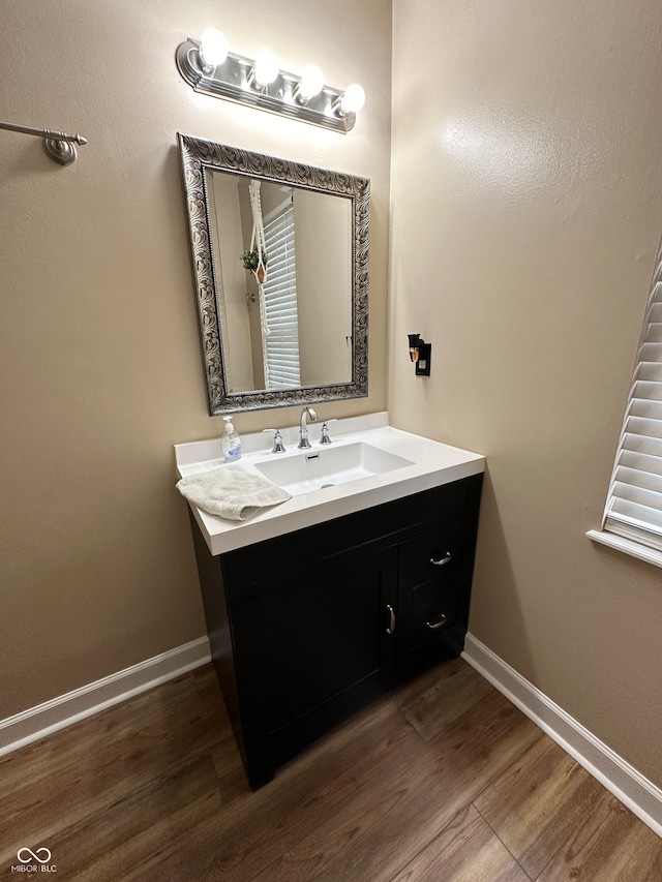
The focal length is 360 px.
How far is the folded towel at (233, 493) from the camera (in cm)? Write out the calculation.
Opposite edges: (176, 486), (291, 498)
Real size ~ 33.1 cm
Size in pixels = sqrt((291 - 176)**2 + (498 - 486)**2) = 116 px
Distance from the camera = focal length * real size / size in pixels = 360 * 33.1 / 116 = 102.7 cm
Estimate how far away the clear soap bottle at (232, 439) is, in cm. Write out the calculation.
Opposite edges: (231, 416), (231, 462)
Real size ~ 16.9 cm
Size in pixels = 462 - 416 = 46 px
Distance from the camera = focal length * real size / size in pixels = 360 * 16.9 / 46 = 132.3 cm
